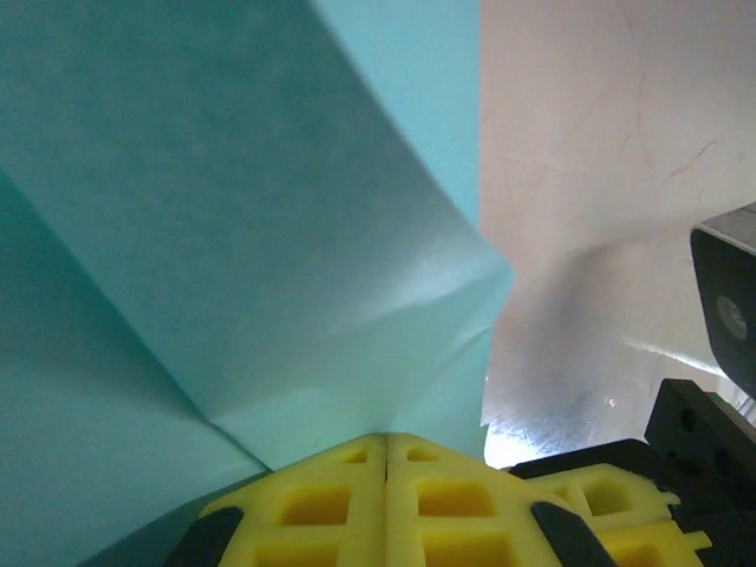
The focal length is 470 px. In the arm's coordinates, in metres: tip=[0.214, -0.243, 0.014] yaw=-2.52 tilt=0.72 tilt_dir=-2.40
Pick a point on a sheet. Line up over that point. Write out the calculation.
Sheet: pixel (236, 213)
Going straight down, the gripper lands at: (386, 455)
Gap right in the image ≈ -0.026 m
Gap up in the image ≈ 0.054 m
Image right, in the arm's axes = (cos(yaw), sin(yaw)) = (cos(-2.52), sin(-2.52)) = (-0.813, -0.582)
Image up, in the arm's axes = (-sin(yaw), cos(yaw)) = (0.582, -0.813)
Move = gap right · image right + gap up · image up = -0.026 · (-0.813, -0.582) + 0.054 · (0.582, -0.813) = (0.053, -0.029) m
New position = tip + move = (0.214, -0.243) + (0.053, -0.029) = (0.267, -0.272) m
Length of the move = √(0.053² + (-0.029)²) = 0.060 m
Lined up before moving (within 0.02 m)? 0.060 ≥ 0.02, so no
